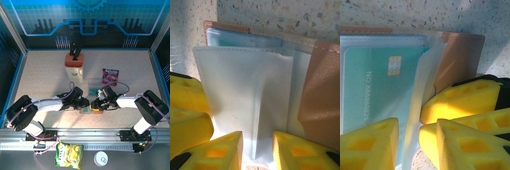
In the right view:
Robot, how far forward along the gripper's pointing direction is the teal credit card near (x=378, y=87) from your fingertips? 11 millimeters
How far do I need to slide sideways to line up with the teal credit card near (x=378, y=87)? 22 millimeters left
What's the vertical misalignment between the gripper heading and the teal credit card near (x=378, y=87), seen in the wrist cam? 19 millimeters up
